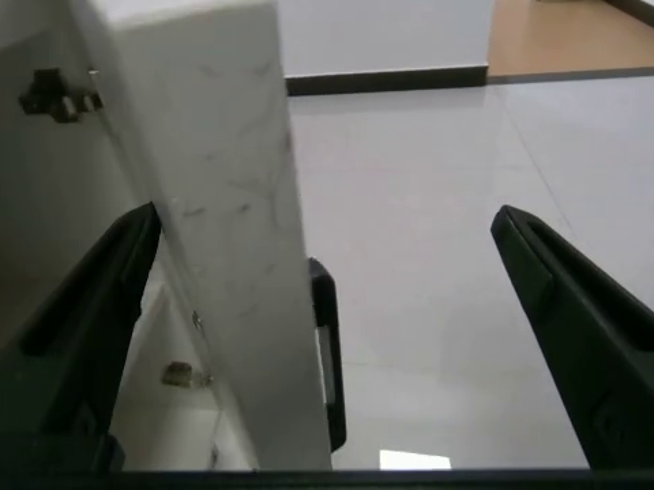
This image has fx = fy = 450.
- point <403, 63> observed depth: 1.47 meters
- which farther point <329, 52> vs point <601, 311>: point <329, 52>
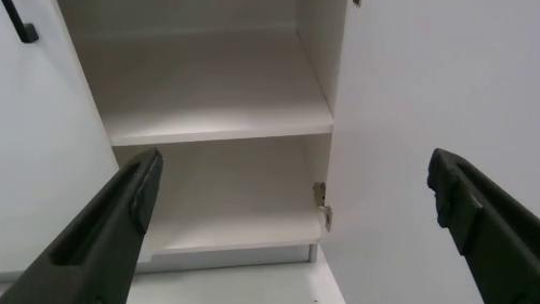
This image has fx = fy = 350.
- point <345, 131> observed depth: 0.54 meters
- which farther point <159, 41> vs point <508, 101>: point <159, 41>
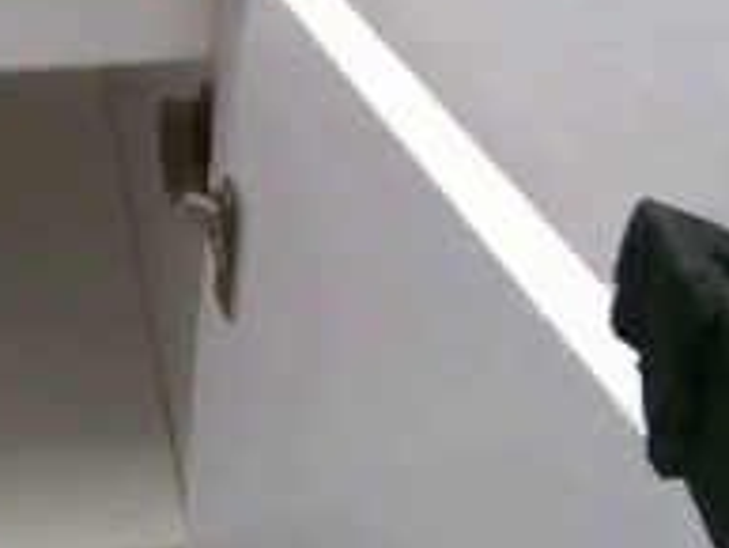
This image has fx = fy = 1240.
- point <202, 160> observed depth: 0.49 meters
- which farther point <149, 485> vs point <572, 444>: point <149, 485>
